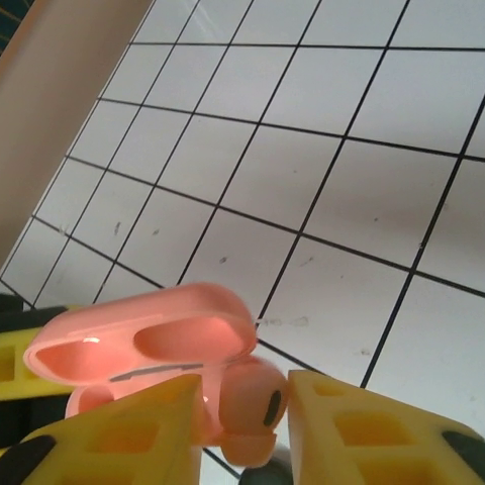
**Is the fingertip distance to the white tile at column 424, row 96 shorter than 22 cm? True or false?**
false

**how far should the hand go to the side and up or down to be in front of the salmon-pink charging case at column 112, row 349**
3.2 cm left, 0.6 cm up

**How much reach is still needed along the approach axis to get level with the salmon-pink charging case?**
0.8 cm

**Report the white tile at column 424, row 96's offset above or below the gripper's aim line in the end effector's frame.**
3.6 cm up

